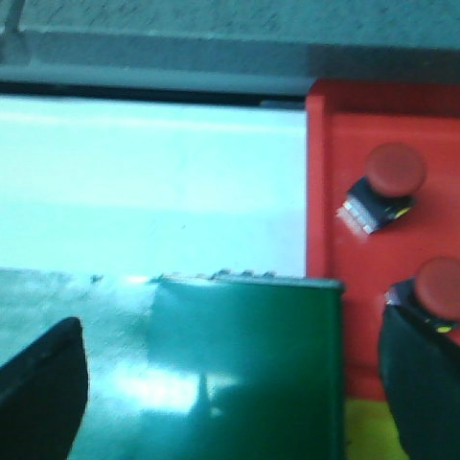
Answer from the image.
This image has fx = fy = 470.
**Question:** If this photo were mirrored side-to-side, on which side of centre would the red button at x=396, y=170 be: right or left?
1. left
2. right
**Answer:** 1

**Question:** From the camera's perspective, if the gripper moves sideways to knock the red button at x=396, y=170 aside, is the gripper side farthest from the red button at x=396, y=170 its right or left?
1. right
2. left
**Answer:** 2

